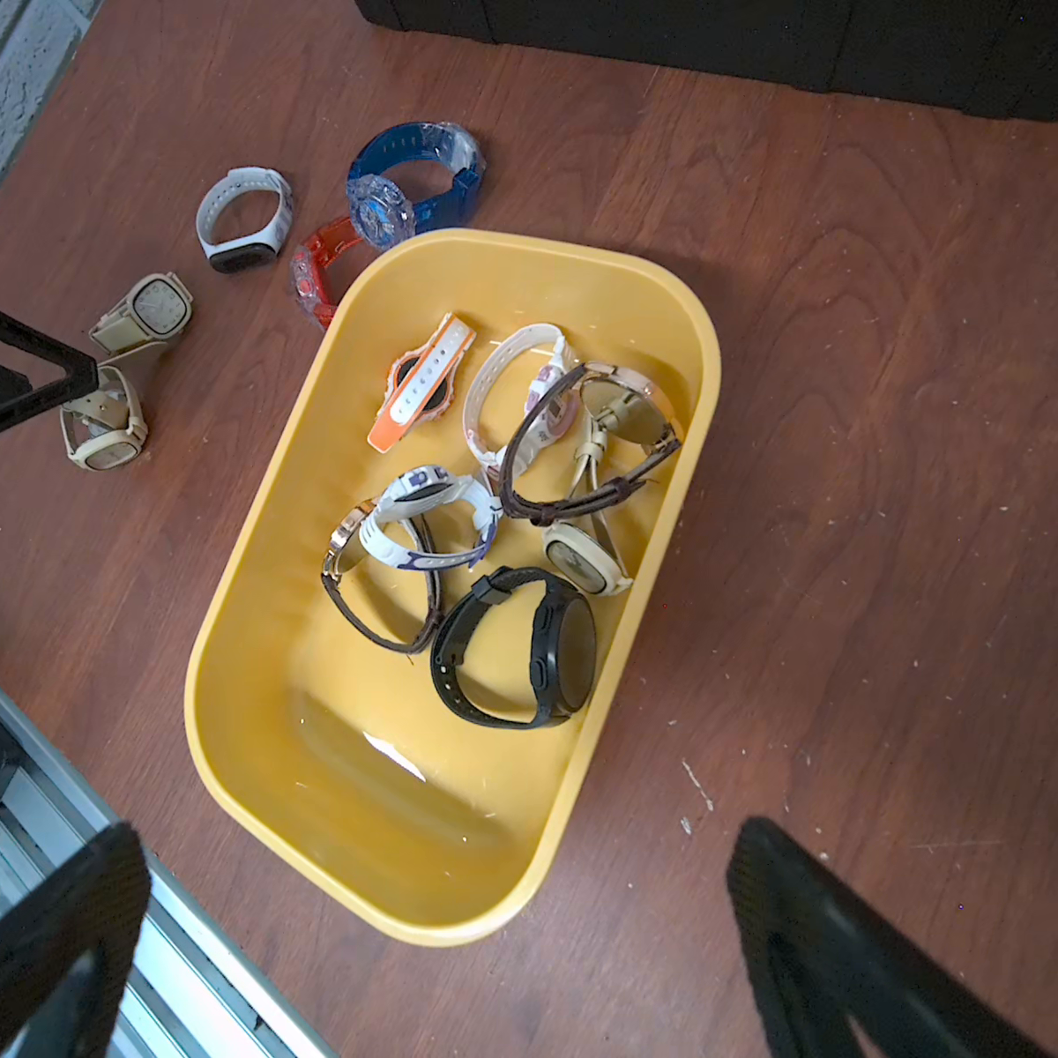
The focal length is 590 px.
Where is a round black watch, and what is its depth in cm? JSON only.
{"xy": [567, 641], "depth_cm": 23.3}
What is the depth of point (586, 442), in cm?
26.5
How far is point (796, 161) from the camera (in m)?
0.279
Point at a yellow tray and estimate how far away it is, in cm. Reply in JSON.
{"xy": [408, 806], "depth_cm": 26.8}
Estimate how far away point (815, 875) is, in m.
0.080
